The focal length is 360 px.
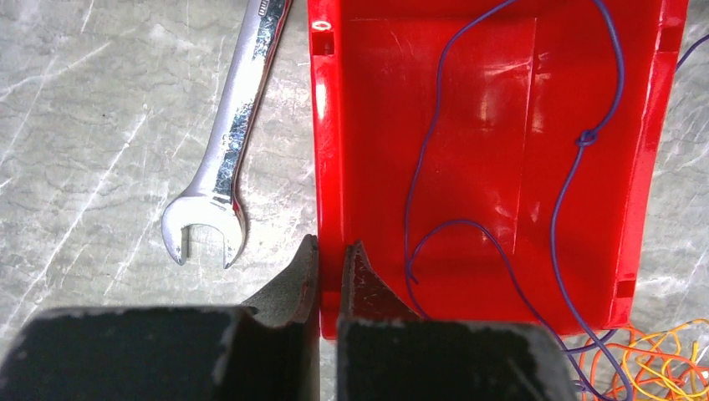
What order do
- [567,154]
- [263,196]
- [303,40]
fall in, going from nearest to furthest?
[567,154], [303,40], [263,196]

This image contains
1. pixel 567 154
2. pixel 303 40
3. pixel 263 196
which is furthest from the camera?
pixel 263 196

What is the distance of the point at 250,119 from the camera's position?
0.196m

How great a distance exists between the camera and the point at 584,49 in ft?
0.495

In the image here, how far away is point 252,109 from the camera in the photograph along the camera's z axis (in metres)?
0.194

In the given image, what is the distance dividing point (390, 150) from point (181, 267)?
0.479 ft

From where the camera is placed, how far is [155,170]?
0.679 ft

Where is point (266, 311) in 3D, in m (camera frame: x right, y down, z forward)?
(-0.018, 0.023, 0.075)

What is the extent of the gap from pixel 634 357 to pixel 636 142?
0.182m

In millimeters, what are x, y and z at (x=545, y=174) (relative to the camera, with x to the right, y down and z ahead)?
(96, -14, 179)

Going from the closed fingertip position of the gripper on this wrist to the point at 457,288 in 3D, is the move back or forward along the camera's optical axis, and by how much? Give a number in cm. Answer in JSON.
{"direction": "forward", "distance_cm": 4.4}

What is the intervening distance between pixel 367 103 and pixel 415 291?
0.341ft

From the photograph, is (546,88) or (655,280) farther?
(655,280)

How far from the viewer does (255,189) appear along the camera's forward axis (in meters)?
0.209

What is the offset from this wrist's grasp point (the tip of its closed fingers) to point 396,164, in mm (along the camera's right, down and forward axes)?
(29, -38, 47)

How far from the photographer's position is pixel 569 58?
0.160 metres

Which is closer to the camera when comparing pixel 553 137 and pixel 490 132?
pixel 553 137

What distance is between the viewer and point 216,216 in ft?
0.678

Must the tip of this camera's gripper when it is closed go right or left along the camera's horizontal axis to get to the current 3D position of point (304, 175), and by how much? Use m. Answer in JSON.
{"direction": "left", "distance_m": 0.022}

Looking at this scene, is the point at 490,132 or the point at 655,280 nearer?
the point at 490,132

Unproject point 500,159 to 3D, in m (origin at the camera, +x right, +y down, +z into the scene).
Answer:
(0.080, -0.023, 0.195)

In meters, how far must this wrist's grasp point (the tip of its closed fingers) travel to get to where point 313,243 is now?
0.019

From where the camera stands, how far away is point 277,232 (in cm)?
21.5

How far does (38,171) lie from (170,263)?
91 millimetres

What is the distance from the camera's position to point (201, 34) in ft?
0.617

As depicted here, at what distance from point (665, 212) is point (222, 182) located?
0.844 feet

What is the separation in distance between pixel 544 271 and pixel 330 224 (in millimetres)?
120
